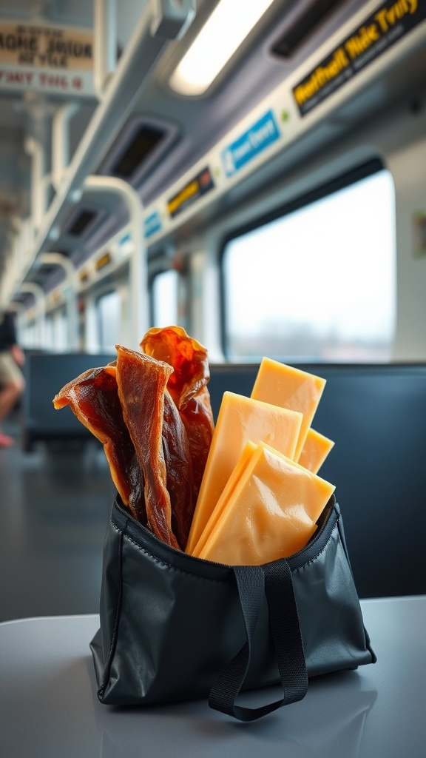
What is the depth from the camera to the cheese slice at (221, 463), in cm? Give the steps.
Edges: (230, 392), (189, 553)
Physical size across the view ≈ 12.7 cm
Apparent size = √((230 − 189)² + (553 − 392)²) = 166 px
Focal length ≈ 630 px
Depth = focal length × physical size ÷ apparent size = 630 × 12.7 ÷ 166 = 48.2 cm
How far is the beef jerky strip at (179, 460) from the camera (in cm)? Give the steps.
Edges: (167, 391), (184, 549)
Physical size across the view ≈ 12.3 cm
Apparent size = √((184 − 167)² + (549 − 391)²) = 159 px
Depth = focal length × physical size ÷ apparent size = 630 × 12.3 ÷ 159 = 48.7 cm
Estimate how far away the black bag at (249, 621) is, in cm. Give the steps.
Edges: (89, 646), (371, 646)
Physical size across the view ≈ 19.5 cm
Apparent size = 371 − 89 = 282 px
Depth = focal length × physical size ÷ apparent size = 630 × 19.5 ÷ 282 = 43.6 cm
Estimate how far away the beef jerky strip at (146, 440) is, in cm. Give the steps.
Edges: (144, 353), (150, 531)
Physical size across the view ≈ 12.8 cm
Apparent size = √((150 − 144)² + (531 − 353)²) = 178 px
Depth = focal length × physical size ÷ apparent size = 630 × 12.8 ÷ 178 = 45.3 cm
